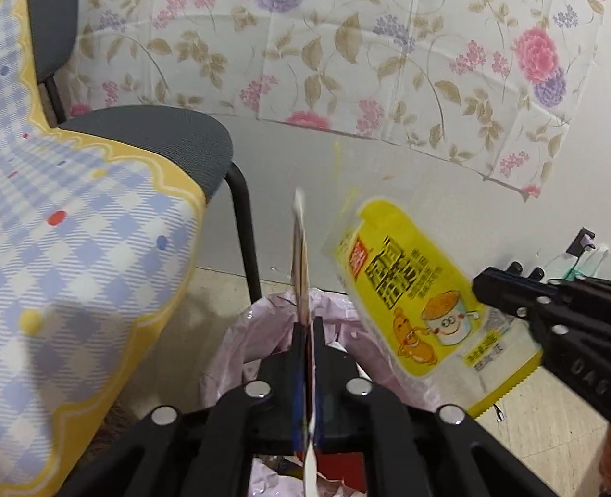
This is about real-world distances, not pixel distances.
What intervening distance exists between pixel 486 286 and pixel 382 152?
0.40 metres

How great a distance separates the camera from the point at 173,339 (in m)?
0.59

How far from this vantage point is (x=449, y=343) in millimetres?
165

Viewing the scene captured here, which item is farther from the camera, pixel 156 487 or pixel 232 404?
pixel 232 404

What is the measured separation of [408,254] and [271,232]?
1.563 feet

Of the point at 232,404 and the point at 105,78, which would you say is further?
the point at 105,78

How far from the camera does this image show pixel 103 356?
0.13 m

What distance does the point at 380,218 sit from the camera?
8.42 inches

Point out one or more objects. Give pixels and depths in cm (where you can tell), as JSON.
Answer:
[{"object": "grey-cushioned black chair", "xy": [153, 136], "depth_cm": 23.9}, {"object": "bench", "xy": [43, 247]}, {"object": "yellow snack wrapper", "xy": [427, 300], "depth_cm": 18.0}, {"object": "blue checked cloth", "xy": [43, 271]}]

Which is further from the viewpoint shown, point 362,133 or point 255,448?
point 362,133

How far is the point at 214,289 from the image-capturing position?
2.340 feet

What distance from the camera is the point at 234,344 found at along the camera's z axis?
12.50 inches

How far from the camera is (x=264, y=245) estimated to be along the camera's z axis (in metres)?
0.67

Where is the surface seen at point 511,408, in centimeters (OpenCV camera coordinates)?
(56.4, 42.8, 57.5)

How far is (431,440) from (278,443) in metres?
0.04

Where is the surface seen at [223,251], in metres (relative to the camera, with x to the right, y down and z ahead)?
(-0.198, 0.007, 0.700)

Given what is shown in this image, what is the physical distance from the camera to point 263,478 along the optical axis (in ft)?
0.69

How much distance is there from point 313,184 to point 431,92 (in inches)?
10.93
